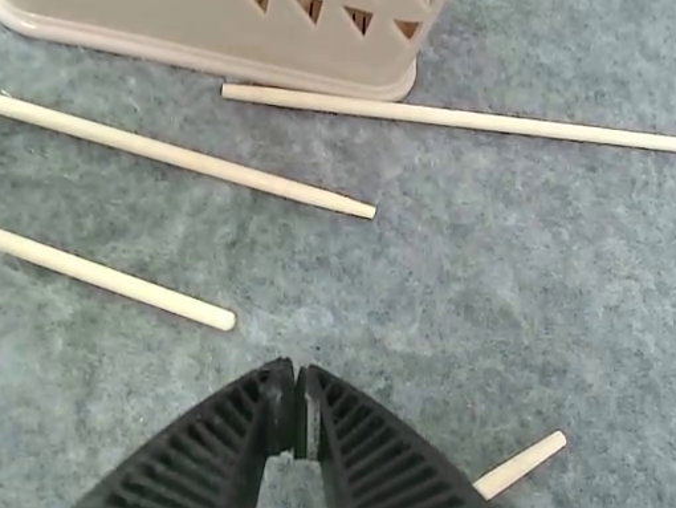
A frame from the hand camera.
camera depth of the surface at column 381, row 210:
0.193 meters
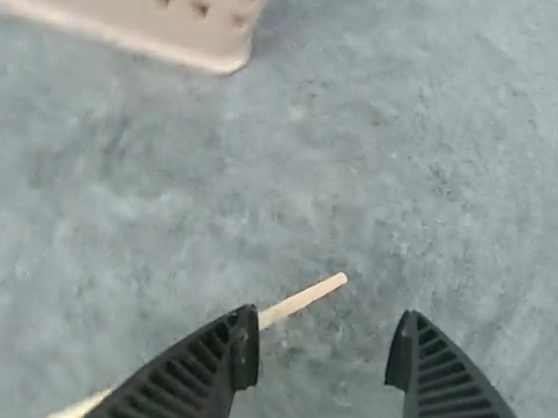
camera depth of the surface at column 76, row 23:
0.218 meters
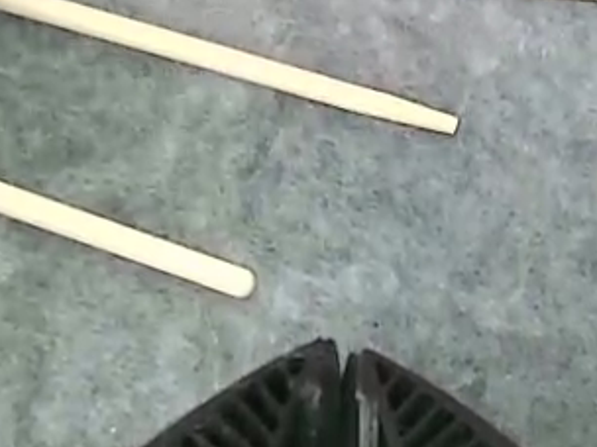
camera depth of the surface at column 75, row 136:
0.181 meters
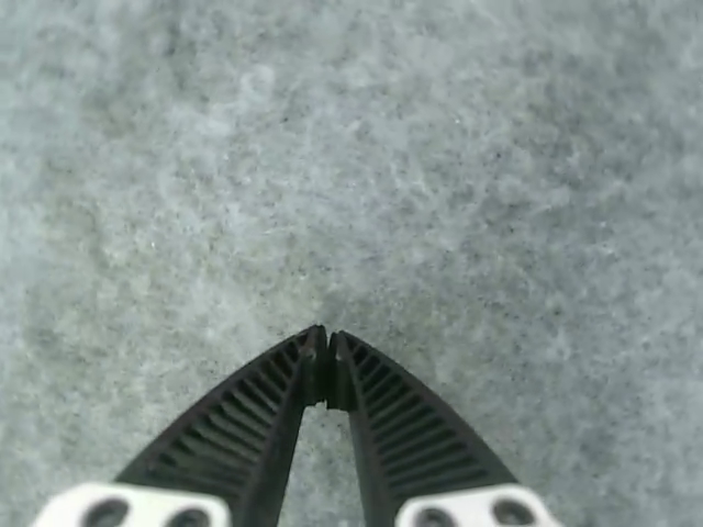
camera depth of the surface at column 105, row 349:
0.141 meters
